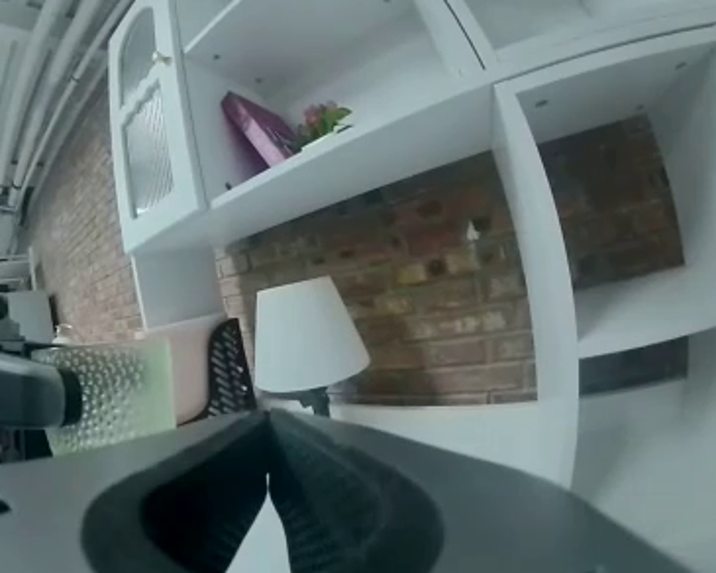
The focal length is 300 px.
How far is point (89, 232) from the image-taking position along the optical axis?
1191 millimetres

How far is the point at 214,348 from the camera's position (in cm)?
59.1

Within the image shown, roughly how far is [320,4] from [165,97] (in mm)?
319

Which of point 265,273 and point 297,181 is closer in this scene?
point 297,181

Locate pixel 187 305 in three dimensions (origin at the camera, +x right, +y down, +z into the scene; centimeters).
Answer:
(-39.9, 4.9, 62.1)

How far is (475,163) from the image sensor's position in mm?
534

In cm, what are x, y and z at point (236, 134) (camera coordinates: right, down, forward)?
(-21.4, -28.7, 47.8)

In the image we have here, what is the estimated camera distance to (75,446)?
0.295ft

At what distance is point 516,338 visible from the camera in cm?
55.3

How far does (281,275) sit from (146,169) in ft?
1.325

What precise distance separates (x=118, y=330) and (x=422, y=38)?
1625mm

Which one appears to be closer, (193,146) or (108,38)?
(193,146)

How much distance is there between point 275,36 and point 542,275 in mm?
564

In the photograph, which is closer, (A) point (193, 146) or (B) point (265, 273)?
(A) point (193, 146)

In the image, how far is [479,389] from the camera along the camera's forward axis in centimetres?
58.8

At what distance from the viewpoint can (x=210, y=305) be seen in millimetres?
687

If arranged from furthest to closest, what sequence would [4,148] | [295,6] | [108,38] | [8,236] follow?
[8,236] > [4,148] > [108,38] > [295,6]

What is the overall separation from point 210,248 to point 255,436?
2.399 ft

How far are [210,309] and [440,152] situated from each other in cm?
61.6

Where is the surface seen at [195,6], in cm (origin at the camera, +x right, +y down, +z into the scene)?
(-30.2, -60.3, 41.2)

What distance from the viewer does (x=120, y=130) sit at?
0.464m

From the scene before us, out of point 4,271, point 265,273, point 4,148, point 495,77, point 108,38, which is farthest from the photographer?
point 4,271

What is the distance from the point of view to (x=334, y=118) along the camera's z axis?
0.451 m
